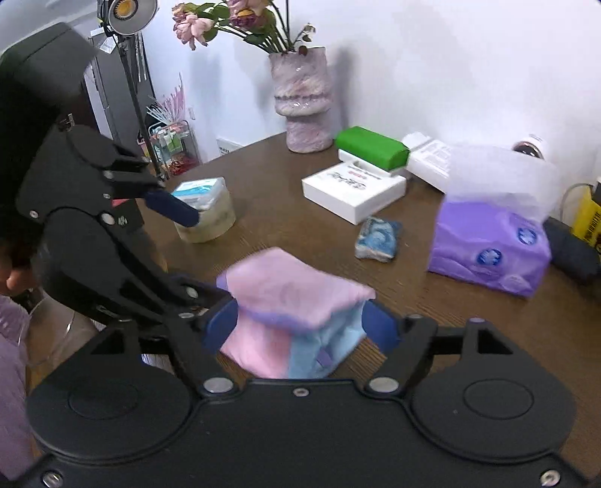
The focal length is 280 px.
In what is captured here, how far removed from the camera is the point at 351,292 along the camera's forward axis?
0.747 feet

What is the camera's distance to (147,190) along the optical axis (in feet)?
0.586

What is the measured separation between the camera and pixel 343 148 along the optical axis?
50.5 centimetres

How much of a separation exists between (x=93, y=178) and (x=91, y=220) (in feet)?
0.116

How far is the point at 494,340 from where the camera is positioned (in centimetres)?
6.9

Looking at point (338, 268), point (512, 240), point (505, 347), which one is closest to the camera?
point (505, 347)

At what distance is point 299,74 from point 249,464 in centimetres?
56.5

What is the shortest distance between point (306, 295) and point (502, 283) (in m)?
0.200

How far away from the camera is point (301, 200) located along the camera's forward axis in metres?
0.439

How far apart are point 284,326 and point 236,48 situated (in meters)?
0.968

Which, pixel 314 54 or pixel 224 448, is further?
pixel 314 54

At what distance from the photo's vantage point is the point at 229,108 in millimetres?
1030

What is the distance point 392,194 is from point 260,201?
0.208 meters

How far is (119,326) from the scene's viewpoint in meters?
0.074

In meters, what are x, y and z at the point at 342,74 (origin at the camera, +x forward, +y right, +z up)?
(0.557, 0.098, 0.361)

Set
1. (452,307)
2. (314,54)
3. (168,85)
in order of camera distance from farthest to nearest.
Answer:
(168,85) > (314,54) > (452,307)

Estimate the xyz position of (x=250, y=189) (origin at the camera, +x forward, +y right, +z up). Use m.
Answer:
(0.495, -0.085, 0.081)

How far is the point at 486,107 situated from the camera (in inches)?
13.61

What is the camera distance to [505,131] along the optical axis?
0.337m

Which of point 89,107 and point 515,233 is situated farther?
point 89,107

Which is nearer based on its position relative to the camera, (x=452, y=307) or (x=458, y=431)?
(x=458, y=431)

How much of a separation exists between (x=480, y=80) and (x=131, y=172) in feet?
1.577

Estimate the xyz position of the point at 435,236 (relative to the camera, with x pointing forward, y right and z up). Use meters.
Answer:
(0.251, 0.132, -0.001)
